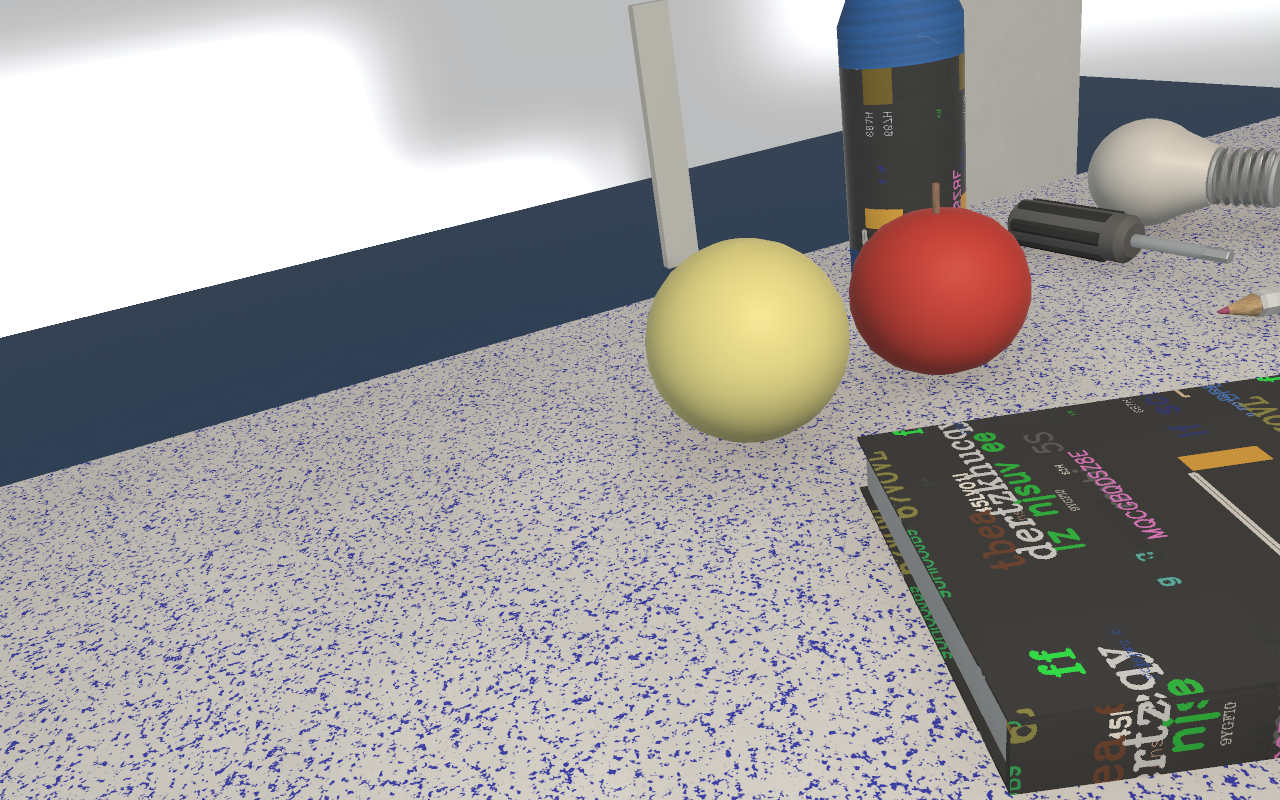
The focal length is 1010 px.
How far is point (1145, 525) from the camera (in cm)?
23.4
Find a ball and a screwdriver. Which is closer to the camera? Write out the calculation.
Ball: at (747, 340), depth ~ 29.9 cm
Screwdriver: at (1095, 233), depth ~ 43.6 cm
Compare the depths: 29.9 < 43.6
Closer: ball
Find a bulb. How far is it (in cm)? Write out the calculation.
Pixel: (1177, 172)
Edge pixels: (1184, 128), (1184, 213)
Size in the image = 213 - 128 = 85 px
Real size ~ 3.8 cm
Distance = focal length * real size / size in the image = 1010 * 3.8 / 85 = 45.2 cm
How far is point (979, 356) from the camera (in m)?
0.344
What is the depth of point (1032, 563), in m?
0.227
